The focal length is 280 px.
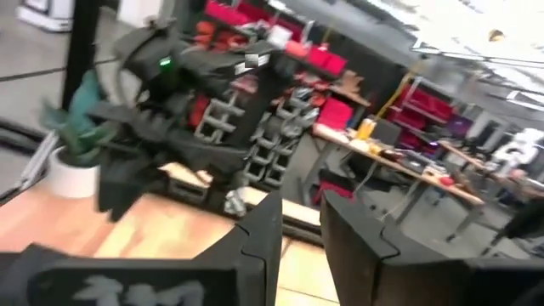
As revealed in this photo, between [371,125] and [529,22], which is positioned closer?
[371,125]

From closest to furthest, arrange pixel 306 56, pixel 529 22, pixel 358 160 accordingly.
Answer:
pixel 306 56, pixel 358 160, pixel 529 22

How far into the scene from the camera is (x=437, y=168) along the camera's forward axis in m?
2.672

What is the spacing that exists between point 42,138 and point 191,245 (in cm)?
44.8

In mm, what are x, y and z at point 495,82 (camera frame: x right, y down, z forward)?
(3619, -1180, 4408)

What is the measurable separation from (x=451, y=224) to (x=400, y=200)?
104.5 centimetres

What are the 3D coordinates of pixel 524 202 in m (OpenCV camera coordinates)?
(2.893, 0.554, 3.120)

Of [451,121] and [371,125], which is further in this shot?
[451,121]

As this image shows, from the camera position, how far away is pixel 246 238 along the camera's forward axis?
67mm

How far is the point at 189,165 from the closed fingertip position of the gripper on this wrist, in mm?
286

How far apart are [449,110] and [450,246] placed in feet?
7.528

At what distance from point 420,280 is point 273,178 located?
2458 millimetres

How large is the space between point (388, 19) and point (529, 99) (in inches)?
102.16

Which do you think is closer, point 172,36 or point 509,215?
point 172,36

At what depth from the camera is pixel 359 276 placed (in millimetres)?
67

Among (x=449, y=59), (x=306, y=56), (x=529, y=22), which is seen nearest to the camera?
(x=306, y=56)

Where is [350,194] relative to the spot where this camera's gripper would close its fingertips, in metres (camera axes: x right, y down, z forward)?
(0.760, 0.378, 2.628)

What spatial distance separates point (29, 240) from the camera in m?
0.454

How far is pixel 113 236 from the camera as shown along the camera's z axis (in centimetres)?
52.8

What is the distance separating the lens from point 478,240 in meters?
3.618

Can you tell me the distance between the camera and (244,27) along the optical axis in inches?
83.15

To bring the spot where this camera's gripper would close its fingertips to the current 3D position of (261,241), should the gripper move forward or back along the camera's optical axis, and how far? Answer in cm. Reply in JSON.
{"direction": "back", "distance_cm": 4.4}

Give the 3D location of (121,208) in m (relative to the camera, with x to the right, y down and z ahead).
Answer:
(-0.191, 0.068, 0.343)

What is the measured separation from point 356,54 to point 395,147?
2.194 meters

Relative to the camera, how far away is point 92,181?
1.880 feet

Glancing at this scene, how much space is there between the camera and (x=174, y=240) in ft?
1.905

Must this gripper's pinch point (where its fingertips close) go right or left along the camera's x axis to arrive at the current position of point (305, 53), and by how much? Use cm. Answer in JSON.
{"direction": "right", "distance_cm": 23.3}
